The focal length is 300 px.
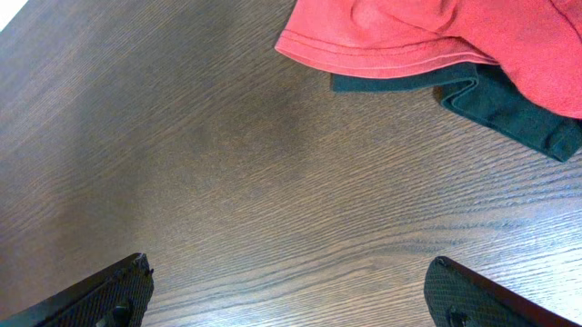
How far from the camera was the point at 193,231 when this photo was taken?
0.283m

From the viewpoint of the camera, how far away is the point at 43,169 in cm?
37.0

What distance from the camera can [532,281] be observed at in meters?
0.185

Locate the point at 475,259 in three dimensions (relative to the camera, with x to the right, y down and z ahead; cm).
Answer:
(12.5, 6.5, 19.6)

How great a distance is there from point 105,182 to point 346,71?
0.285m

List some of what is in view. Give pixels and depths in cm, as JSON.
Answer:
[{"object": "red garment", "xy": [427, 36], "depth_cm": 19.5}]

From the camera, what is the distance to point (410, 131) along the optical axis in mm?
209

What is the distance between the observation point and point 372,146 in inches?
8.62

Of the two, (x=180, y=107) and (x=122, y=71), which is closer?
(x=180, y=107)

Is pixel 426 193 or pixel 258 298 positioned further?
pixel 258 298

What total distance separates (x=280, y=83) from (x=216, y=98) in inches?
2.49

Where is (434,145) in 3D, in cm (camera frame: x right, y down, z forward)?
(10.1, -1.2, 20.3)

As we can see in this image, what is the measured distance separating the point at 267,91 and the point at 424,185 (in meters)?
0.143

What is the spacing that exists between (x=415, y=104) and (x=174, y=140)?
0.713 ft

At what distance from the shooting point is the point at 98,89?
0.326 m

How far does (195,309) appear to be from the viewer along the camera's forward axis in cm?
28.5

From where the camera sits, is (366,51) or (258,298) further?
(258,298)

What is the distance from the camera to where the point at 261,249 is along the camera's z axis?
25.6 centimetres
